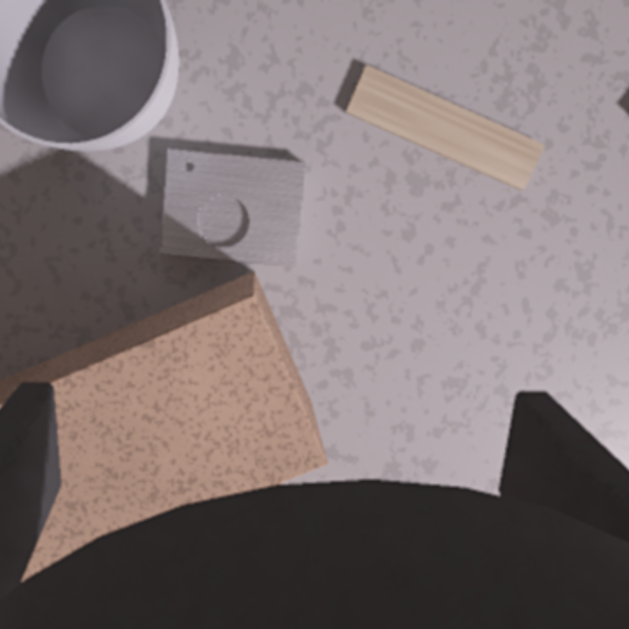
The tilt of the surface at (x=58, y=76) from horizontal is 0 degrees.
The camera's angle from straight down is 10 degrees.
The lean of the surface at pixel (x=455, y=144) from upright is 90 degrees.
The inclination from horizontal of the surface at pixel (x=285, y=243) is 0 degrees.
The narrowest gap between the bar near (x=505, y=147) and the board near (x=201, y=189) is 1.2 inches.
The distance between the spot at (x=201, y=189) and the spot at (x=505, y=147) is 6.0 inches.
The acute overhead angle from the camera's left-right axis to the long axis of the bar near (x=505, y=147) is 24 degrees.
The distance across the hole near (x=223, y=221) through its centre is 1.0 inches.
